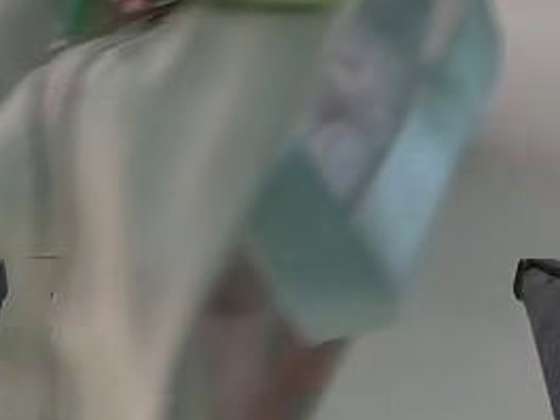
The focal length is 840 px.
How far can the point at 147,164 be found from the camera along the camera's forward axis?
0.146 meters

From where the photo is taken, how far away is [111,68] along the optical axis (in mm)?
150

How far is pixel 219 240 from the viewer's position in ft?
0.477

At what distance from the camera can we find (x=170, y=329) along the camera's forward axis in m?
0.148

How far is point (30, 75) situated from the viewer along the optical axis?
163mm

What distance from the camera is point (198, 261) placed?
0.145 m

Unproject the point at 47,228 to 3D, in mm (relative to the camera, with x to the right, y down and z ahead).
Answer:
(-44, 3, 156)

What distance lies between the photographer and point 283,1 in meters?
0.153

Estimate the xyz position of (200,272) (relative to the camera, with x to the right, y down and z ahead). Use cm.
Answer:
(-1.4, 1.1, 14.5)

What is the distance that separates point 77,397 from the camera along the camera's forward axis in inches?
6.71

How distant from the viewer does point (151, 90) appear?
0.148 metres
